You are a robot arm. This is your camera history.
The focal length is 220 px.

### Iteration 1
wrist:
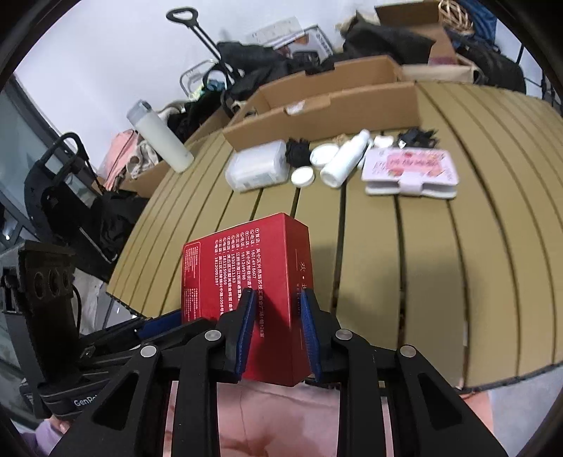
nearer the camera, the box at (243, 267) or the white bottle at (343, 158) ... the box
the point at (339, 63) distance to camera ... 33 cm
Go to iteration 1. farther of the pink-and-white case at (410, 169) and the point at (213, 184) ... the point at (213, 184)

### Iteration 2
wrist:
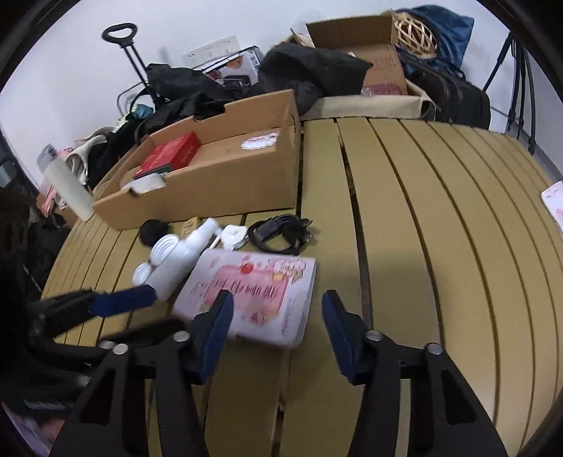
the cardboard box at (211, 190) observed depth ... 21 cm

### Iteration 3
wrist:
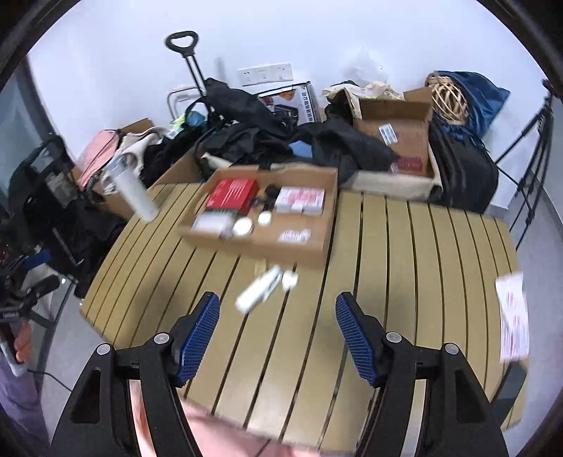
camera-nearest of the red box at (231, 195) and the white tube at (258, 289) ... the white tube
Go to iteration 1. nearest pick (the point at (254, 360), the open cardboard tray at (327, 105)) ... the point at (254, 360)
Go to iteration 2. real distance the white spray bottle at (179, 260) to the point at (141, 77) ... 78 cm
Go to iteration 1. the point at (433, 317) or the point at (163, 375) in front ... the point at (163, 375)
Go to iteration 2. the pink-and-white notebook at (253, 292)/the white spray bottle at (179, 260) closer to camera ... the pink-and-white notebook
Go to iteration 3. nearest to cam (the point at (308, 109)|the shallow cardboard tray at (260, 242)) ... the shallow cardboard tray at (260, 242)
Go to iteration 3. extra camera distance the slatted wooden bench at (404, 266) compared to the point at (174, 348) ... 29 cm
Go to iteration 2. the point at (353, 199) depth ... 22 cm
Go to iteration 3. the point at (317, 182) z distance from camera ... 48 cm
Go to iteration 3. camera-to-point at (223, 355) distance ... 32 cm
